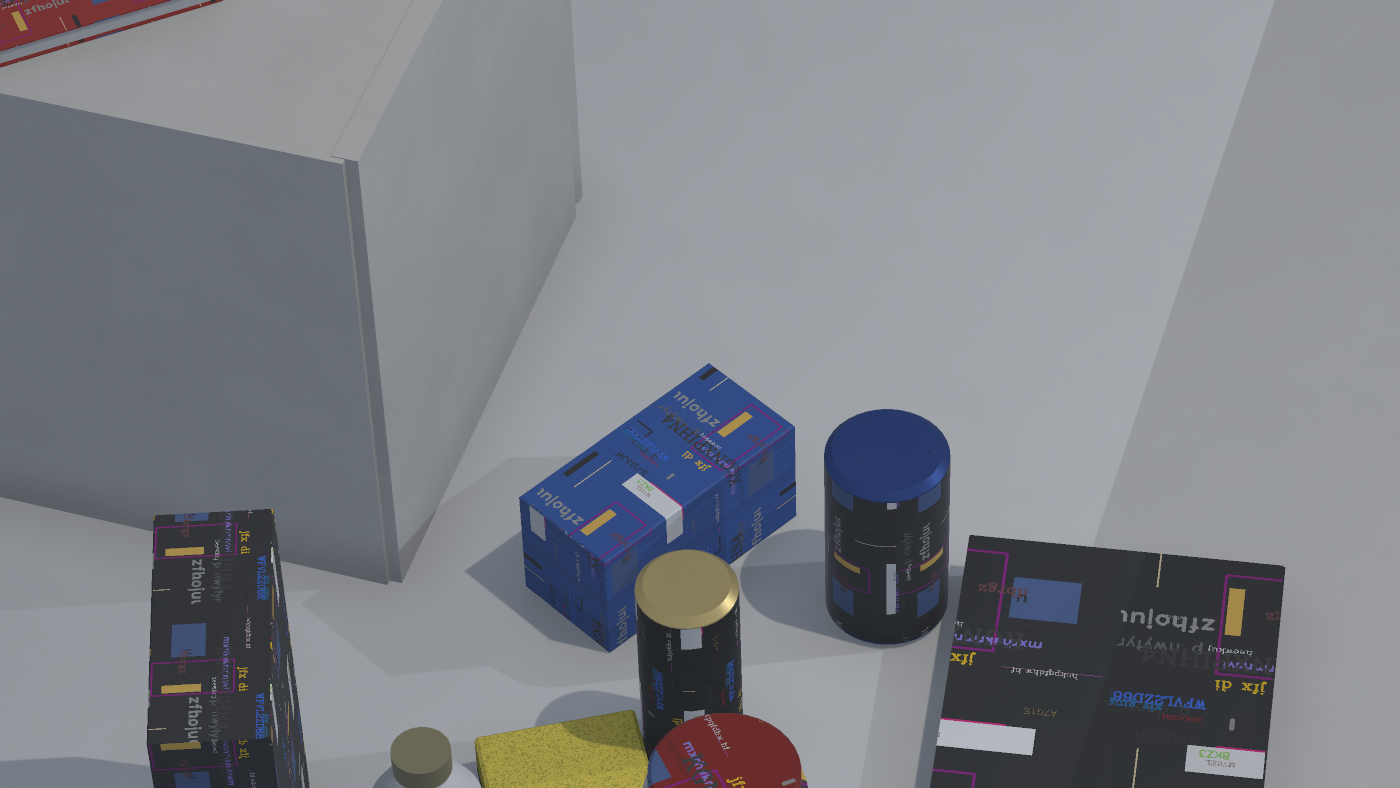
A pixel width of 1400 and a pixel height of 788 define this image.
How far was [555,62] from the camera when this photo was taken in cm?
277.0

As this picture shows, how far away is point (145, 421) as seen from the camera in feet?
8.70

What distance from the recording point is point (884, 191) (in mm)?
2889

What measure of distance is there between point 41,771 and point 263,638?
279mm

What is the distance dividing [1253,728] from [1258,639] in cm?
6.1

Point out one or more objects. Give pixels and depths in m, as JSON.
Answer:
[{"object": "can", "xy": [687, 641], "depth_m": 2.499}]

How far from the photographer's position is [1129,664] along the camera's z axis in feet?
8.52

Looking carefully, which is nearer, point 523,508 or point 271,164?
point 271,164

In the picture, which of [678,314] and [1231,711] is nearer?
[1231,711]

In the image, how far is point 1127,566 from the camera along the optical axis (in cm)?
264.5

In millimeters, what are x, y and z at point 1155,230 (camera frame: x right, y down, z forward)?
(264, -95, 2862)

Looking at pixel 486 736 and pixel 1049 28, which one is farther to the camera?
pixel 1049 28

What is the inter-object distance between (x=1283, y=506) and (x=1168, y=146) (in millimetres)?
290

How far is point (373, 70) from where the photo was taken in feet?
8.22

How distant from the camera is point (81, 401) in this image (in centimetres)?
265.8

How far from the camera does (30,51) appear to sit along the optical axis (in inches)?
99.08

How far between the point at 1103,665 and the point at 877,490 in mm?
155

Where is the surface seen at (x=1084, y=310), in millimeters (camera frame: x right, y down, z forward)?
(219, -48, 2819)
